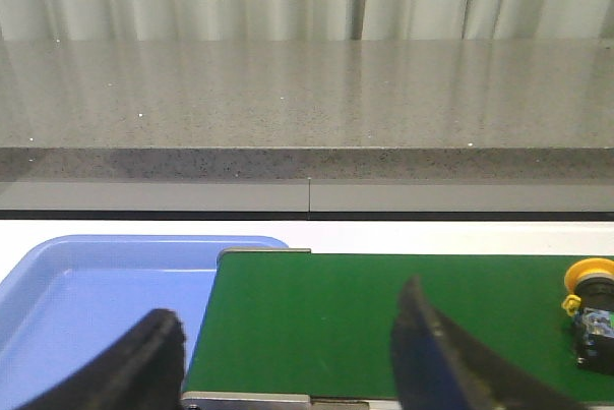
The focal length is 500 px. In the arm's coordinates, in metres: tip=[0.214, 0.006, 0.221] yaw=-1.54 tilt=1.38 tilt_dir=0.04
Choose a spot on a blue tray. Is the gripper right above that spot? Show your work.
Blue tray: pixel (75, 294)
Where the gripper would land: below the picture
Error right in the picture ≈ -0.196 m
Error up in the picture ≈ 0.291 m
Picture right, in the arm's axes = (cos(yaw), sin(yaw)) = (cos(-1.54), sin(-1.54)) = (0.031, -1.000)
Picture up, in the arm's axes = (-sin(yaw), cos(yaw)) = (1.000, 0.031)
Move = error right × picture right + error up × picture up = -0.196 × (0.031, -1.000) + 0.291 × (1.000, 0.031) = (0.285, 0.205) m
New position = tip + move = (0.214, 0.006) + (0.285, 0.205) = (0.499, 0.211) m
Length of the move = √(0.285² + 0.205²) = 0.351 m
Lined up (within 0.02 m)? 0.351 ≥ 0.02, so no
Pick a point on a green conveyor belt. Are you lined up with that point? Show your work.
Green conveyor belt: pixel (299, 323)
Where the gripper would land: below the picture
Error right in the picture ≈ 0.012 m
Error up in the picture ≈ 0.179 m
Picture right, in the arm's axes = (cos(yaw), sin(yaw)) = (cos(-1.54), sin(-1.54)) = (0.031, -1.000)
Picture up, in the arm's axes = (-sin(yaw), cos(yaw)) = (1.000, 0.031)
Move = error right × picture right + error up × picture up = 0.012 × (0.031, -1.000) + 0.179 × (1.000, 0.031) = (0.179, -0.006) m
New position = tip + move = (0.214, 0.006) + (0.179, -0.006) = (0.393, 0.000) m
Length of the move = √(0.179² + (-0.006)²) = 0.179 m
Lined up (within 0.02 m)? 0.179 ≥ 0.02, so no
